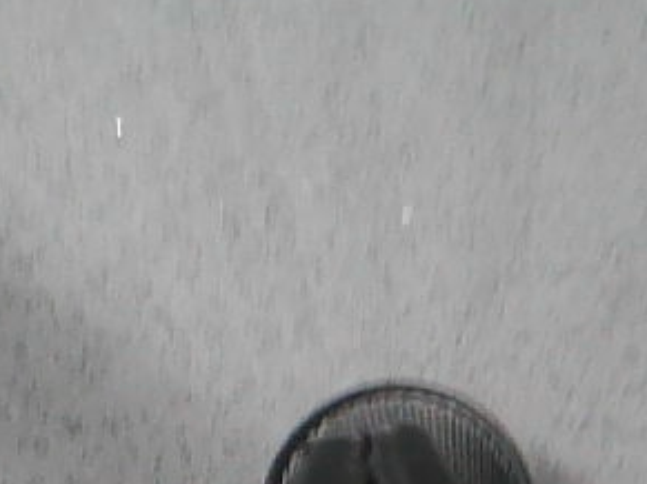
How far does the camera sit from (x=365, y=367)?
479mm

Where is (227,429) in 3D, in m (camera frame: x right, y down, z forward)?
(-0.041, 0.081, 0.473)

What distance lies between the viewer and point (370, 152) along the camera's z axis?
0.541 m

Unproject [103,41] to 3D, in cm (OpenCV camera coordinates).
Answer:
(-12.1, -11.1, 60.6)

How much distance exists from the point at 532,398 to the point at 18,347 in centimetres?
23.4

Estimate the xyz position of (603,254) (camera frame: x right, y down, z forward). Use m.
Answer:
(0.128, 0.006, 0.493)

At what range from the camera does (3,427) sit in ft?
1.601

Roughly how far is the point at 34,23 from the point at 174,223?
16.8 cm

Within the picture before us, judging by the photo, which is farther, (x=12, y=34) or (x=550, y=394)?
(x=12, y=34)

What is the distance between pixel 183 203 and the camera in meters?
0.540

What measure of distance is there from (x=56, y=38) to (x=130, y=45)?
0.142 ft

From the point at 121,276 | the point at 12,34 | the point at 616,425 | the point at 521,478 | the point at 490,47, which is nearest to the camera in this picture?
the point at 521,478

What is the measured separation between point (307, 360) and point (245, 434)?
4.2 cm

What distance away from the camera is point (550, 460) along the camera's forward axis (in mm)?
446

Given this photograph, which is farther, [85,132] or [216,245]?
[85,132]

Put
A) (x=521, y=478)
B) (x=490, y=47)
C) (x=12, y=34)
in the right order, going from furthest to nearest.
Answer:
1. (x=12, y=34)
2. (x=490, y=47)
3. (x=521, y=478)

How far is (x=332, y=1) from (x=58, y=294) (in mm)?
218

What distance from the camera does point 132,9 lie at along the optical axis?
24.26 inches

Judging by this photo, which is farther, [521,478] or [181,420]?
[181,420]

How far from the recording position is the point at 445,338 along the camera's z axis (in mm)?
481

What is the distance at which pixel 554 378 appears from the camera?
464 mm

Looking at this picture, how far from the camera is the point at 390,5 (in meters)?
0.590
